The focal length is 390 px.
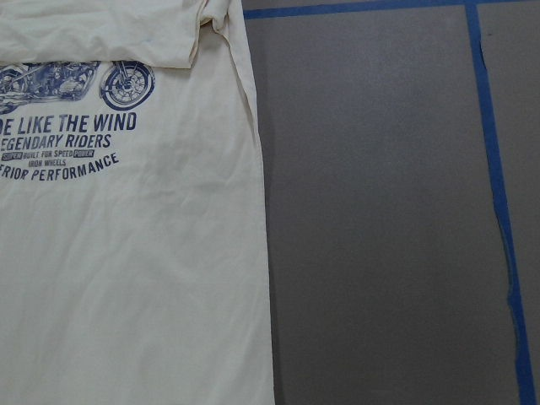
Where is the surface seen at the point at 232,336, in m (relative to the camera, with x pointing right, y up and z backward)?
(-0.028, -0.098, -0.283)

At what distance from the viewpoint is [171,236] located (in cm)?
30.9

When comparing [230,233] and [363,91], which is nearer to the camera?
[230,233]

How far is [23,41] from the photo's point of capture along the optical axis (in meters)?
0.365

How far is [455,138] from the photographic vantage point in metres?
0.308

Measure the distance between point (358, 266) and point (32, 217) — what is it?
10.50 inches

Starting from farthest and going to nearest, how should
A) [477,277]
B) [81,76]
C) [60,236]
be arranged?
[81,76]
[60,236]
[477,277]

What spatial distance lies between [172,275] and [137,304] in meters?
0.034

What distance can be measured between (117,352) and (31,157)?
7.25 inches

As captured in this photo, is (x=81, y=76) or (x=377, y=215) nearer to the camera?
(x=377, y=215)

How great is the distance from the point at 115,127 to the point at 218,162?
98 millimetres

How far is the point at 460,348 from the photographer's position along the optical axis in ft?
0.872

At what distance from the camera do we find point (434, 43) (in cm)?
33.3

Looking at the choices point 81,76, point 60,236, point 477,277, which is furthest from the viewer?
point 81,76

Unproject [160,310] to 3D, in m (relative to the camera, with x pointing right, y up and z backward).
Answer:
(-0.083, -0.082, -0.293)

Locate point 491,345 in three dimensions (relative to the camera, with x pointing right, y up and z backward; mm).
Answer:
(150, -98, -265)

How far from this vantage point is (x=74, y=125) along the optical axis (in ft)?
1.122

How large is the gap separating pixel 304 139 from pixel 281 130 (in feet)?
0.069

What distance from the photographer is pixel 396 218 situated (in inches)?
11.63

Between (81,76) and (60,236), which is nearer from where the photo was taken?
(60,236)

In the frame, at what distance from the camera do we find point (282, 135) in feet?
1.067

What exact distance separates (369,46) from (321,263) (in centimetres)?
19.4

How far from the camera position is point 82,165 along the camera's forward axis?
0.330 m
